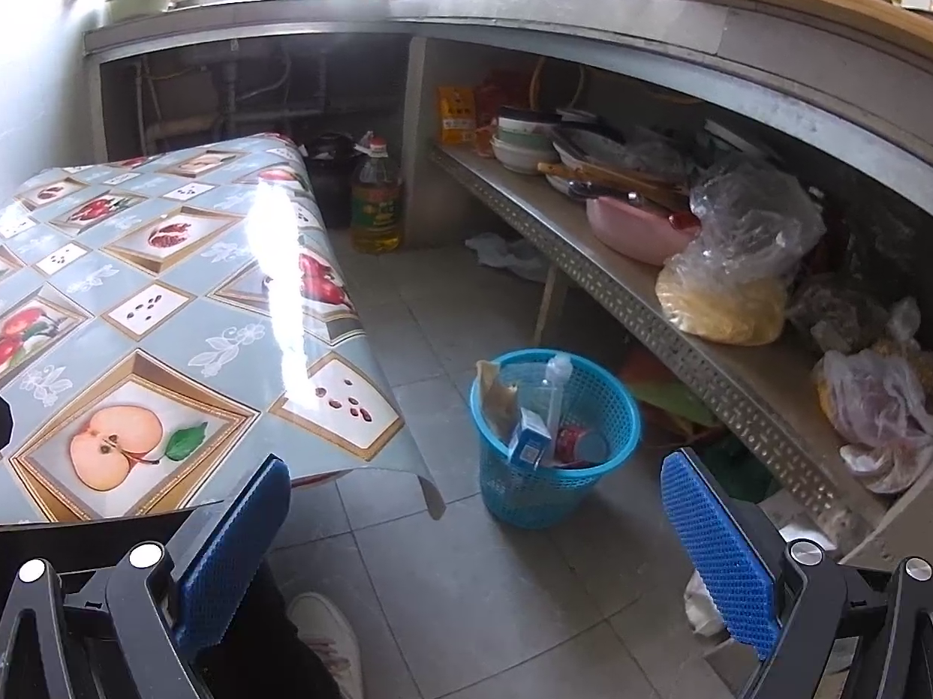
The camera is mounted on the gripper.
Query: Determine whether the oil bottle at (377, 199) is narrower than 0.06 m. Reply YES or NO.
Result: NO
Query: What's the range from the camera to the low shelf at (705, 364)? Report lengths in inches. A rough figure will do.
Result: 21 in
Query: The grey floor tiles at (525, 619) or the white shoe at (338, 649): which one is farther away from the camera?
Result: the grey floor tiles
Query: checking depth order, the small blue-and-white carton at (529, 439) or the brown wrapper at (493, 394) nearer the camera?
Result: the small blue-and-white carton
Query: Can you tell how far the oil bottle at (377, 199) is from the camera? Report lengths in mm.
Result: 1287 mm
